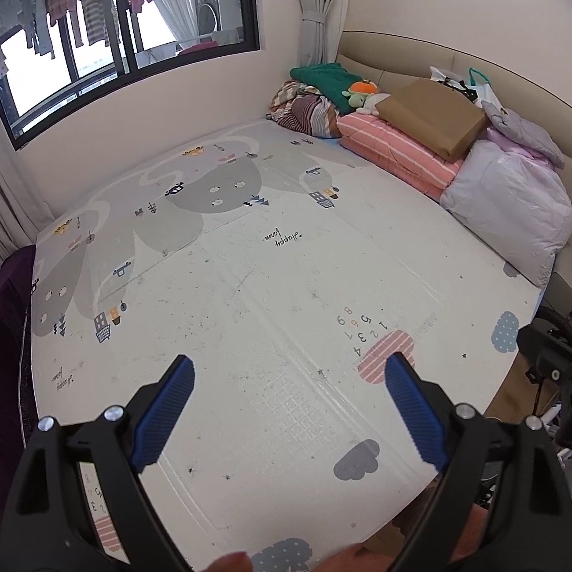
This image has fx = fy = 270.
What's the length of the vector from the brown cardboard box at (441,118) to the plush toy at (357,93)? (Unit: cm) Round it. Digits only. 48
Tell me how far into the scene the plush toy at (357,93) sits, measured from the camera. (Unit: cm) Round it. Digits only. 104
